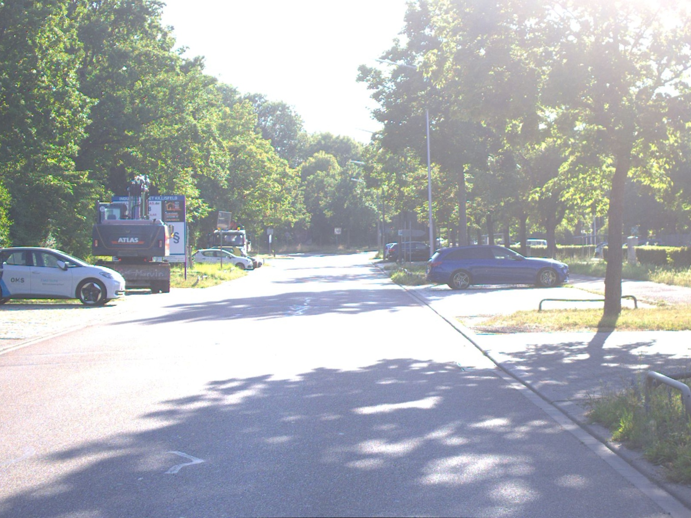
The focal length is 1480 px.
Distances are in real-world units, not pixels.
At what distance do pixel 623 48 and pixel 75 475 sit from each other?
17.2 metres

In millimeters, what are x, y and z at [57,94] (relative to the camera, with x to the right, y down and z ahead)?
(-11609, -6590, 59735)

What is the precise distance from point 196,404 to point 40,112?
46.6m

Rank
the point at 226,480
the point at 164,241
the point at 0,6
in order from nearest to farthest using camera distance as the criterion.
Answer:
1. the point at 226,480
2. the point at 164,241
3. the point at 0,6

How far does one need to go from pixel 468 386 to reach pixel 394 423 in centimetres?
346

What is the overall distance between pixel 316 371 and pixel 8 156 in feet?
145

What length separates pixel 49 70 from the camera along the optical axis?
59.9 m

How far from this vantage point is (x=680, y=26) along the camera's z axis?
96.2 feet

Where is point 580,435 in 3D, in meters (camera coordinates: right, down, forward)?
(1.91, 1.43, 12.05)

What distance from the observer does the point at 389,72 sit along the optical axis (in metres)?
61.1

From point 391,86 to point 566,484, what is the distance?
52.2m

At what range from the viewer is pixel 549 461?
10434 millimetres

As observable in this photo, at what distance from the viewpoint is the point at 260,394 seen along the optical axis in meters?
15.2

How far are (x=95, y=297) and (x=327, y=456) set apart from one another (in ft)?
96.6

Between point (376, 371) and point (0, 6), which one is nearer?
point (376, 371)

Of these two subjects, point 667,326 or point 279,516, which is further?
point 667,326

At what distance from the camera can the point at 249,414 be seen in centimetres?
1334

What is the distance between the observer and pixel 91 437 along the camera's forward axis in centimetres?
1167

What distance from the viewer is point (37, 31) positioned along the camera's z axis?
194 feet

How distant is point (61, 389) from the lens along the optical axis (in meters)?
16.4

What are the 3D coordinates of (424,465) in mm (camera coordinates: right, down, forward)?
(543, 1413, 10192)

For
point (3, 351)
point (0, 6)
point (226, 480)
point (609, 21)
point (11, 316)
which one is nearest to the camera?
point (226, 480)

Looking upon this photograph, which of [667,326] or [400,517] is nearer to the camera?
[400,517]
